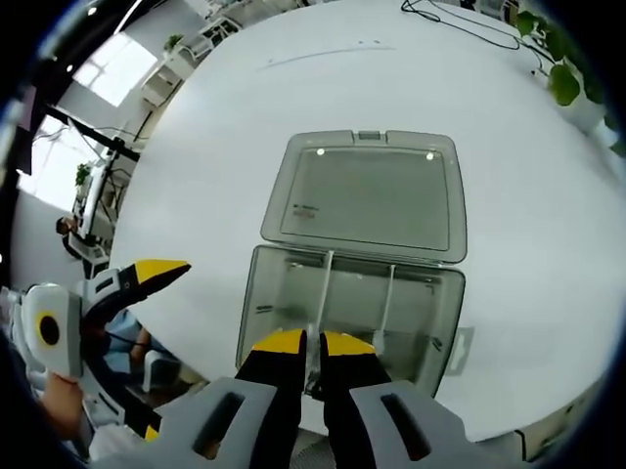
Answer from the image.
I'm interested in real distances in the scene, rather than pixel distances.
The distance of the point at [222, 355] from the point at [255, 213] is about 18cm.
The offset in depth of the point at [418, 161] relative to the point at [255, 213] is -7cm.
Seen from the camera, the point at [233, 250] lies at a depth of 23cm.
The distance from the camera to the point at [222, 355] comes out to 21cm.
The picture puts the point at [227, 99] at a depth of 33cm.
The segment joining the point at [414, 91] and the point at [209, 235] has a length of 33cm.
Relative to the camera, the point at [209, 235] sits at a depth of 25cm.
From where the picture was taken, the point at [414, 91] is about 20cm away.
